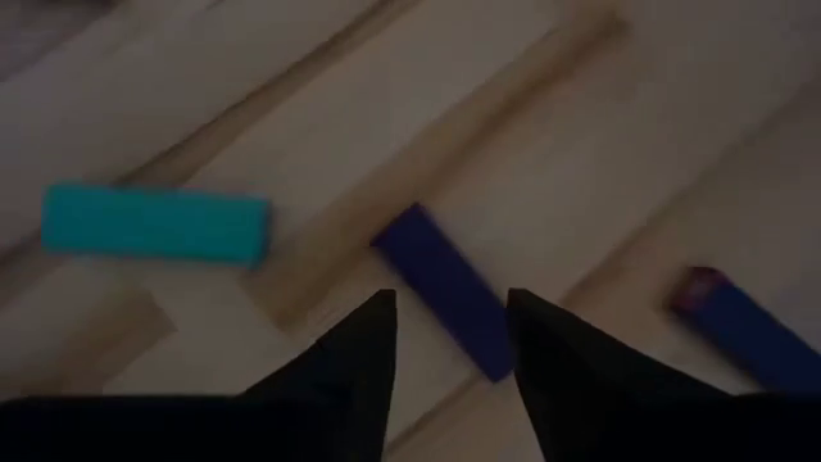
the cyan block near [154, 222] forward offset from the jaw tips along the approach axis - 45 mm
sideways move to the cyan block near [154, 222] - 104 mm left
end effector approach distance the purple block near [449, 289] - 50 mm
